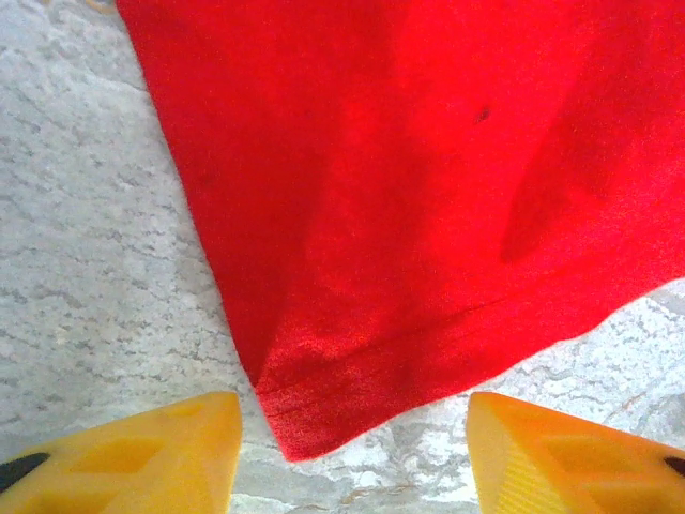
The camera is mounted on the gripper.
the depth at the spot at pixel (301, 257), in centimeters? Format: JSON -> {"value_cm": 9.2}
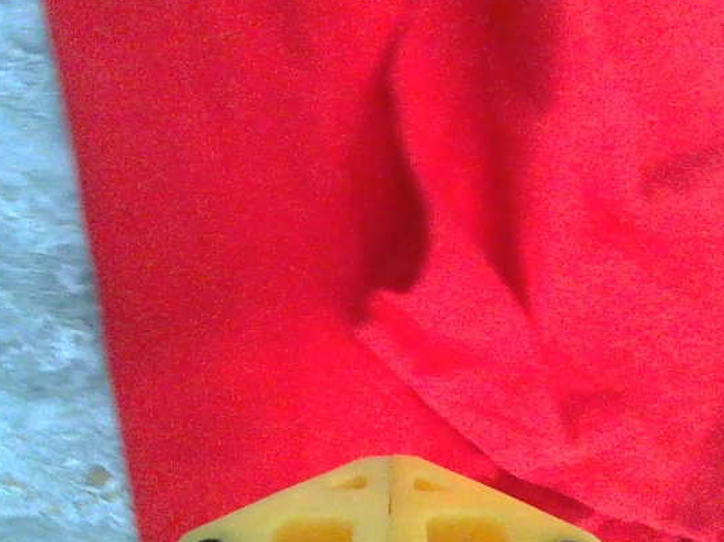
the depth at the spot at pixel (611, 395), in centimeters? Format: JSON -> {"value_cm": 16.7}
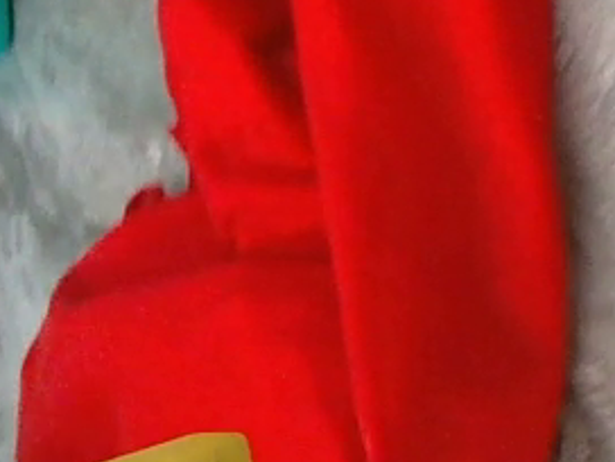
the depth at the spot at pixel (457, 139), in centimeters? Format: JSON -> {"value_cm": 18.0}
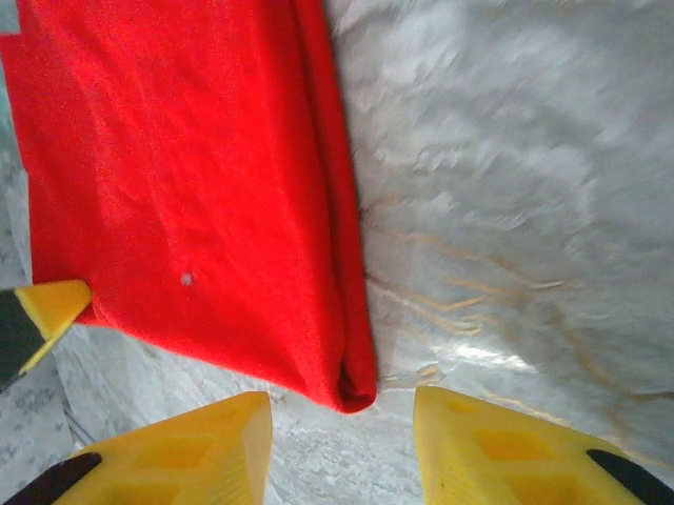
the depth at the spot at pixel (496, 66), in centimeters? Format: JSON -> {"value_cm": 8.6}
